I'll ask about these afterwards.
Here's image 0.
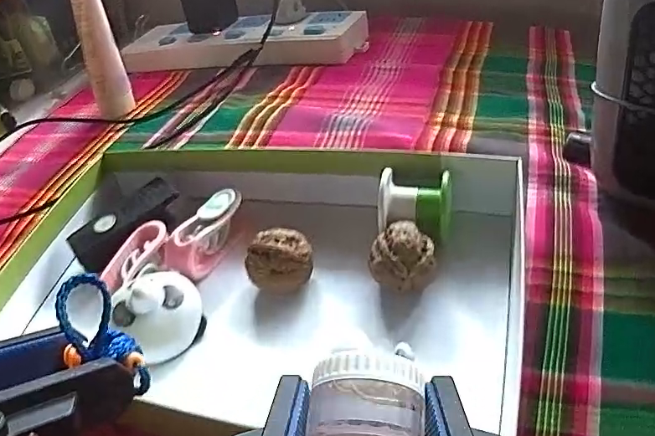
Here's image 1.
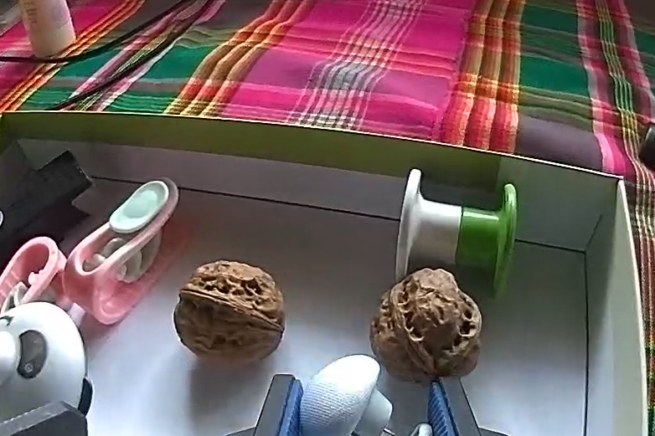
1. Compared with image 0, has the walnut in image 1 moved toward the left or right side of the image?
Right
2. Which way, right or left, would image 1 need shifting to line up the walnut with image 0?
Left
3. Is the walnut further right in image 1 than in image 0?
Yes
